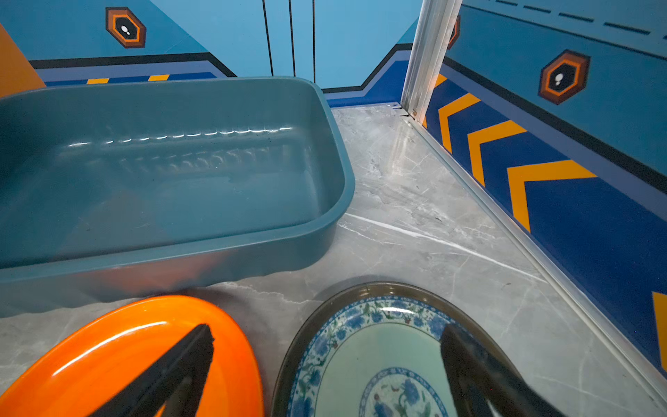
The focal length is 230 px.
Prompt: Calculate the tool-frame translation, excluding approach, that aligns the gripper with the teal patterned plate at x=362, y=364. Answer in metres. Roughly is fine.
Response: 0.03 metres right; 0.08 metres down.

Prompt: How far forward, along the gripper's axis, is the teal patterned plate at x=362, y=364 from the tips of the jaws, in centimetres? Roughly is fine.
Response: Approx. 4 centimetres.

